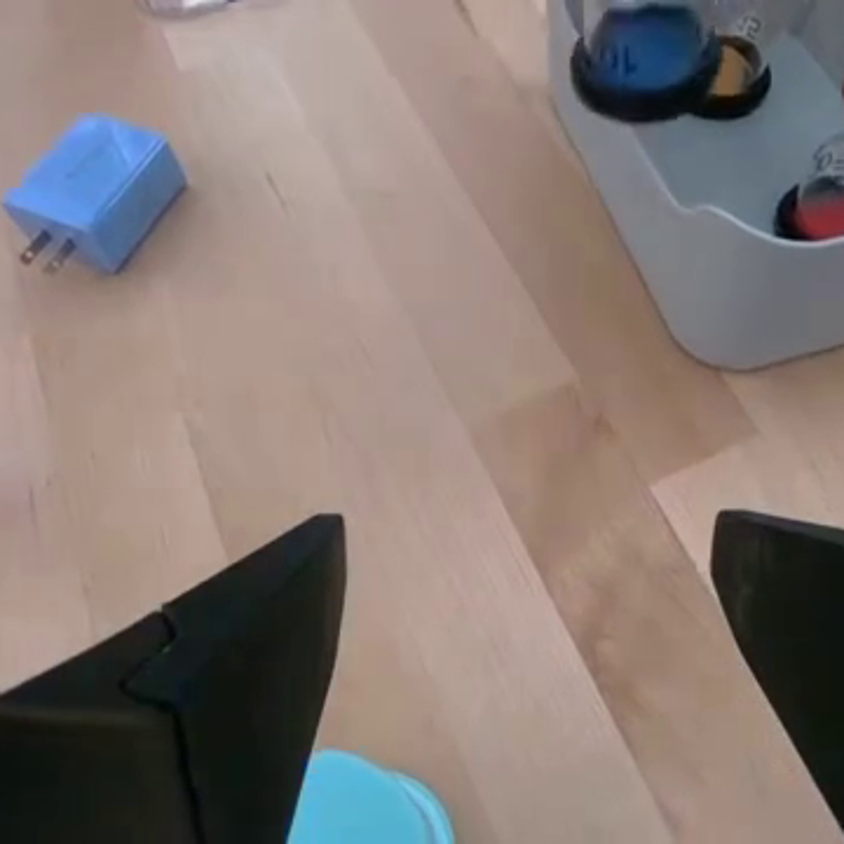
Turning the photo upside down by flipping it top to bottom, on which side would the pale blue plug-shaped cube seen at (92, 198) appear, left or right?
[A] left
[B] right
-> [A] left
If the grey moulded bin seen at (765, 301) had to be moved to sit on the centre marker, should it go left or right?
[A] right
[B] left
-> [B] left
